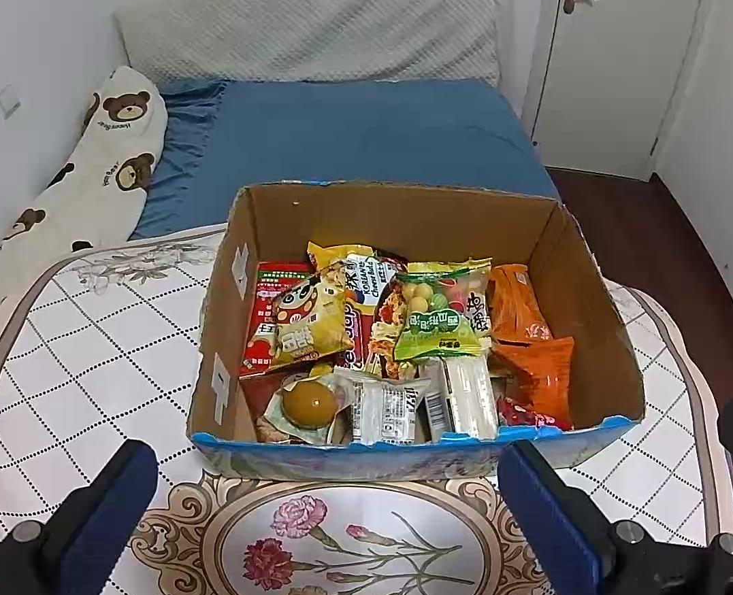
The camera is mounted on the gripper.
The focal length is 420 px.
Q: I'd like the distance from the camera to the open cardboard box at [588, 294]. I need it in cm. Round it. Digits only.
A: 36
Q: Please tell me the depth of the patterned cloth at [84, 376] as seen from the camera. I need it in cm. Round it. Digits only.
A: 33
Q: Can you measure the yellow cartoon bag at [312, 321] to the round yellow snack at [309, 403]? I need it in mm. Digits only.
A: 67
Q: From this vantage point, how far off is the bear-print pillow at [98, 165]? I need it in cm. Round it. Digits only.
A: 102
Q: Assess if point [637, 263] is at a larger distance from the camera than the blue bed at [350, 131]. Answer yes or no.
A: Yes.
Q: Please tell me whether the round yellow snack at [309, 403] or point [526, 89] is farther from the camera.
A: point [526, 89]
